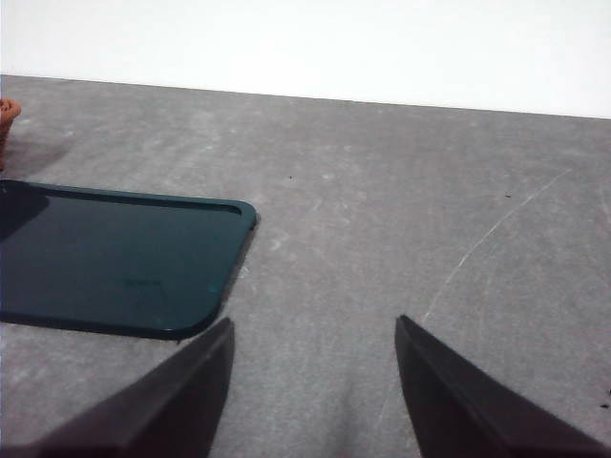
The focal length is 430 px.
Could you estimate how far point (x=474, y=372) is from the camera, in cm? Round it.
9 centimeters

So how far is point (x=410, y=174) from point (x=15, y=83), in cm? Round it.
66 centimeters

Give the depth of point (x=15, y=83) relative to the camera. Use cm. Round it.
71 centimeters

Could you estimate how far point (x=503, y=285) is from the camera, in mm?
325 millimeters

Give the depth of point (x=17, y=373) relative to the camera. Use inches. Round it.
10 inches

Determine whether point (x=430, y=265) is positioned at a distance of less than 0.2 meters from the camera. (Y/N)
N

